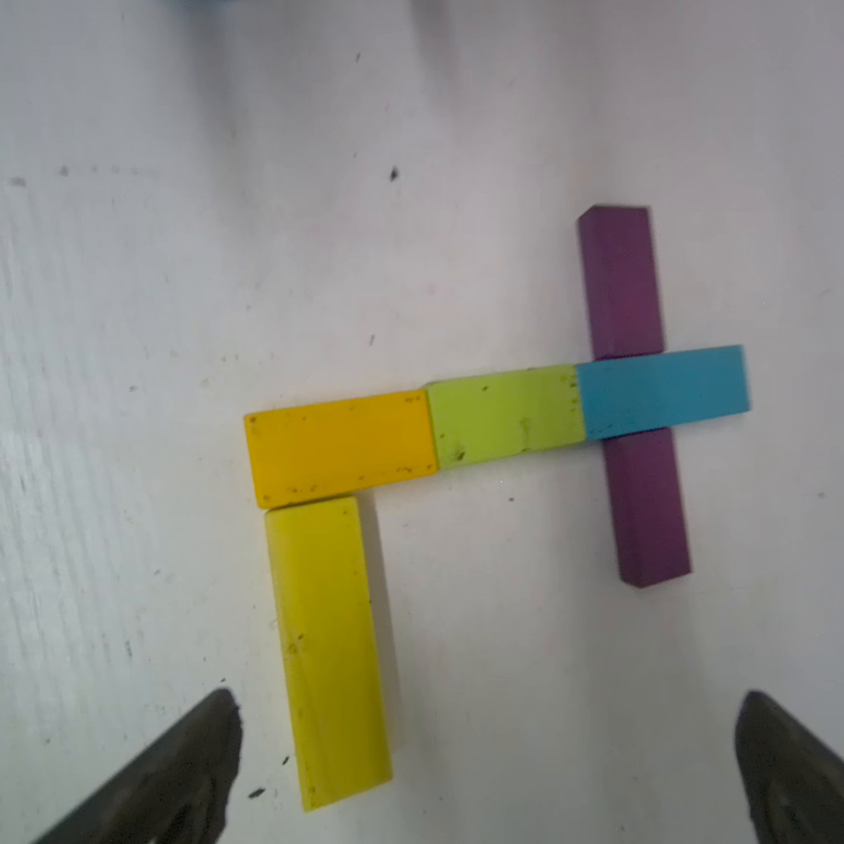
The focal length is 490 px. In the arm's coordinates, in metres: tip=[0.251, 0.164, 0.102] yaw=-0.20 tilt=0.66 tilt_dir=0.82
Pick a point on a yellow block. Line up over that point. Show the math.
Yellow block: at (328, 647)
Going straight down, the gripper lands at: (379, 602)
Gap right in the image ≈ -0.019 m
Gap up in the image ≈ -0.010 m
Image right, in the arm's axes = (cos(yaw), sin(yaw)) = (cos(-0.20), sin(-0.20)) = (0.980, -0.199)
Image up, in the arm's axes = (-sin(yaw), cos(yaw)) = (0.199, 0.980)
Move = gap right × image right + gap up × image up = -0.019 × (0.980, -0.199) + (-0.010) × (0.199, 0.980) = (-0.021, -0.006) m
Goal = tip + move = (0.251, 0.164) + (-0.021, -0.006) = (0.230, 0.158) m
Length of the move = √((-0.021)² + (-0.006)²) = 0.022 m
Lined up to begin with (within 0.02 m)? 0.022 ≥ 0.02, so no
